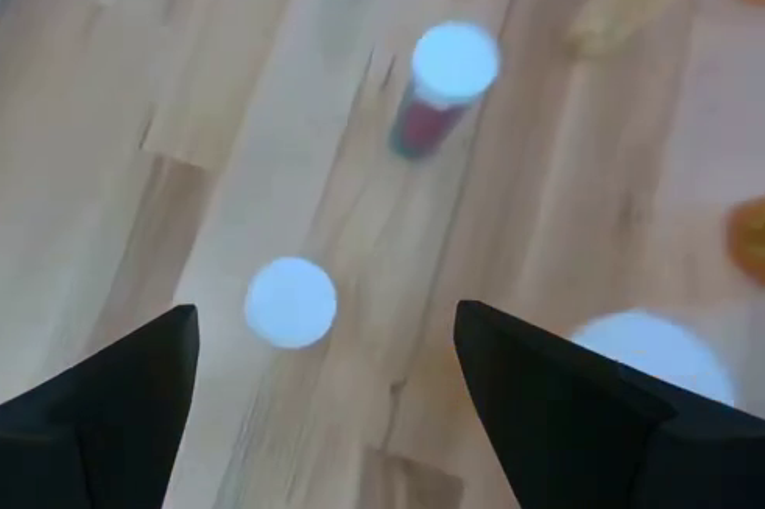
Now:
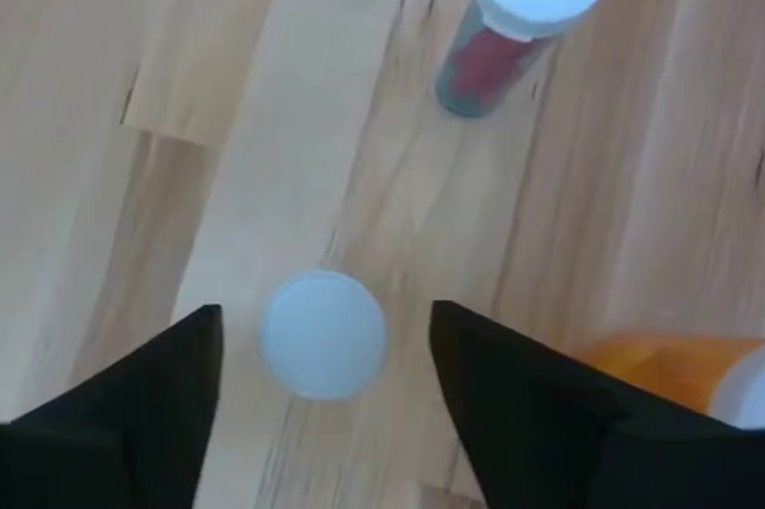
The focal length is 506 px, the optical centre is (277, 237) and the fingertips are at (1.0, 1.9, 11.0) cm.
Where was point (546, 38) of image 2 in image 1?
[457, 109]
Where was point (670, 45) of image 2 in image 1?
[565, 114]
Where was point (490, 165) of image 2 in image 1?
[428, 197]
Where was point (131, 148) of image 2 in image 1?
[147, 168]
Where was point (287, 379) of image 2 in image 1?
[266, 329]
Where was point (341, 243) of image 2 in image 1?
[311, 249]
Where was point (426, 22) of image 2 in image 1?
[384, 86]
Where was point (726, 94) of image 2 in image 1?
[605, 151]
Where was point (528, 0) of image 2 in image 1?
[445, 81]
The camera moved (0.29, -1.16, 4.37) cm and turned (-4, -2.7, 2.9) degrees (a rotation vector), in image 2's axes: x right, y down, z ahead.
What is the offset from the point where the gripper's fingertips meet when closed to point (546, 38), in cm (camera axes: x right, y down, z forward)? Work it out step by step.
In image 1: (457, 109)
Lens distortion: small
Corrected for the turn = (457, 109) rotated by (4, 2.7, -2.9) degrees = (481, 58)
Parallax in x = 481 - 546 = -65 px
Pixels from centre = 481 - 277 = 204 px
Depth = (focal length * move right - pixels from centre * move ahead) / parallax = (506 * 0.29 - 204 * 4.37) / (-65) = (146.74 - 891.48) / (-65) = -744.74 / (-65) = 11.5 cm
Right of the camera = (x - centre x) * depth / focal length = (546 - 277) * 11.5 / 506 = 6.1 cm
Down from the camera = (y - centre y) * depth / focal length = (38 - 237) * 11.5 / 506 = -4.5 cm
From the fingertips = (right, down, depth) - fingertips = (6.1, -4.5, 11.5) - (1.0, 1.9, 11.0) = (5.1, -6.4, 0.5) cm
Is that point where the fingertips would close? no
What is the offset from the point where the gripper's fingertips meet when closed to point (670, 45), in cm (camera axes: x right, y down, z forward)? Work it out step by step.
In image 1: (565, 114)
Lens distortion: small
Corrected for the turn = (565, 114) rotated by (4, 2.7, -2.9) degrees = (596, 56)
Parallax in x = 596 - 670 = -74 px
Pixels from centre = 596 - 277 = 319 px
Depth = (focal length * move right - pixels from centre * move ahead) / parallax = (506 * 0.29 - 319 * 4.37) / (-74) = (146.74 - 1394.03) / (-74) = -1247.29 / (-74) = 16.9 cm
Right of the camera ~ 13.4 cm
Down from the camera ~ -6.5 cm
From the fingertips = (right, down, depth) - fingertips = (13.4, -6.5, 16.9) - (1.0, 1.9, 11.0) = (12.4, -8.4, 5.9) cm
Is that point where the fingertips would close? no
